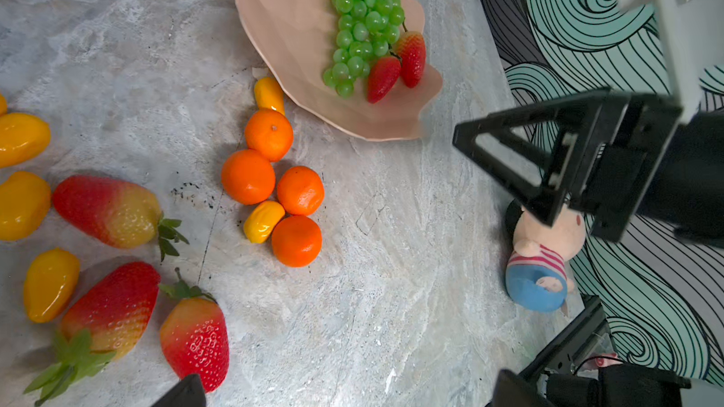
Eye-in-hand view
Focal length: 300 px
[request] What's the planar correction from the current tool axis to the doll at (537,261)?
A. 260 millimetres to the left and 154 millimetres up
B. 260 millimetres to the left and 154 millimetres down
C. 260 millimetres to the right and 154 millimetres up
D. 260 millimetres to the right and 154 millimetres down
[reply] D
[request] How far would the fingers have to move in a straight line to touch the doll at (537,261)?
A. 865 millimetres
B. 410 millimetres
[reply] B
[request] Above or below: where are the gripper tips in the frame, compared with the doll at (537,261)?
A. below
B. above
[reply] A
